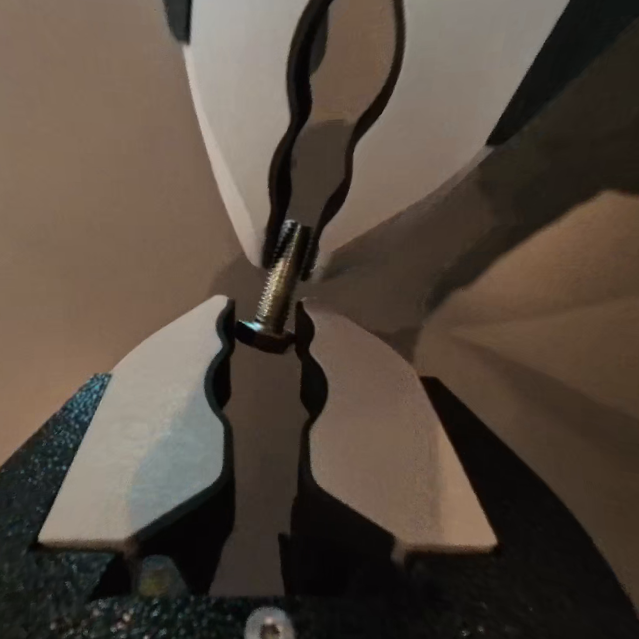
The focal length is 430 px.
- Which is the more distant of the spot at (589, 604) and the brown table @ (0, 263)?
= brown table @ (0, 263)
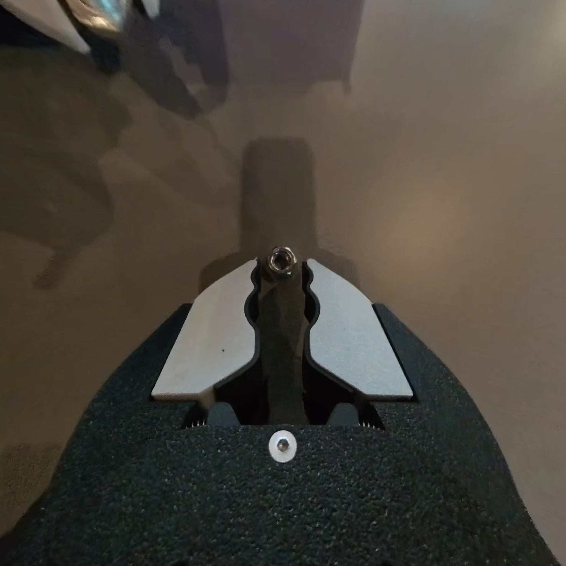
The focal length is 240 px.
- Which is the more distant of the spot at (373, 73) and the silver hex nut @ (279, 264)?
= spot at (373, 73)
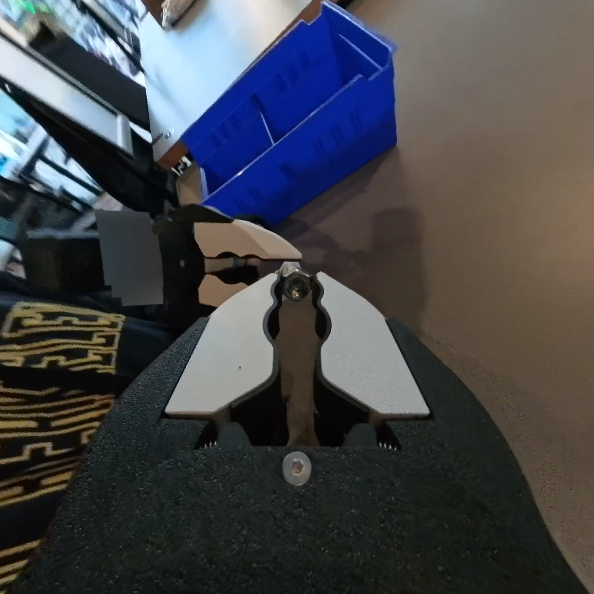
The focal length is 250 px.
- Which is the more distant of the spot at (105, 310) and the nut @ (294, 284)?
= spot at (105, 310)
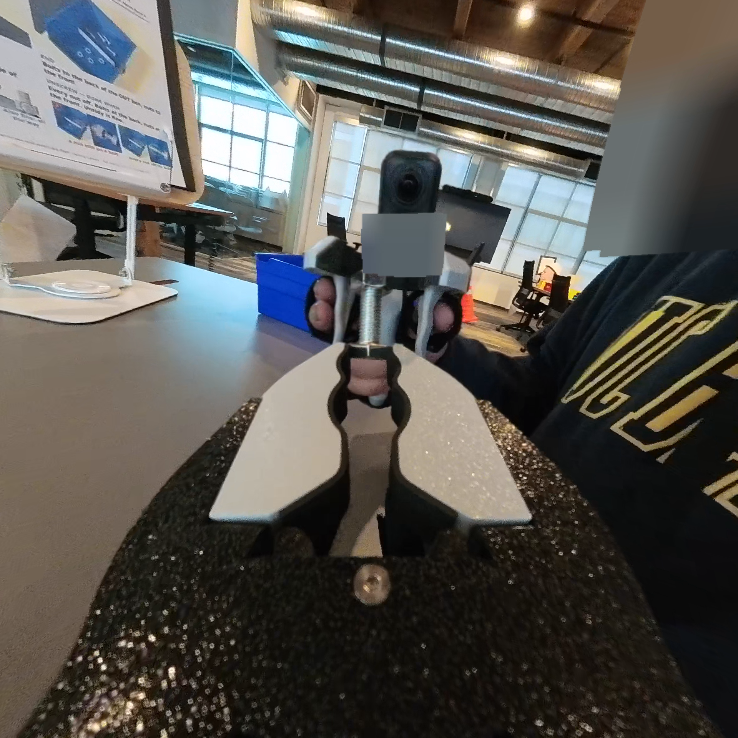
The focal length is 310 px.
- Which is the more distant of the spot at (232, 57) and the silver bolt @ (371, 311)?
= spot at (232, 57)
